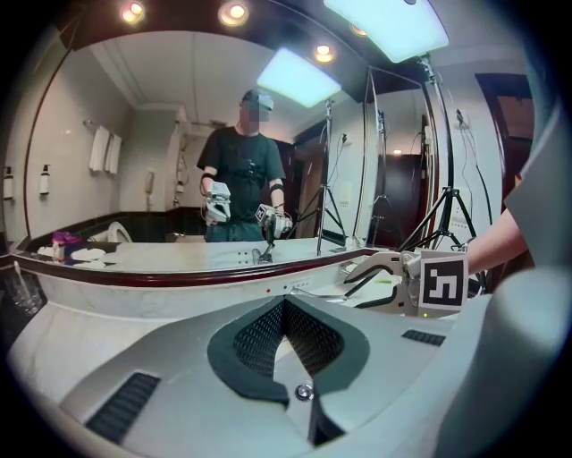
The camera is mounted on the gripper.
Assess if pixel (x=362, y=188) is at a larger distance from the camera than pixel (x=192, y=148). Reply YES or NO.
NO
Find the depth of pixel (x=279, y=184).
0.844 m
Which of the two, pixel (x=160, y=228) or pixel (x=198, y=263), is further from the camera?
pixel (x=160, y=228)
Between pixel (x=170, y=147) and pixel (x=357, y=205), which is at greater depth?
pixel (x=170, y=147)
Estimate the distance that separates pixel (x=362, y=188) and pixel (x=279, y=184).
0.588 m
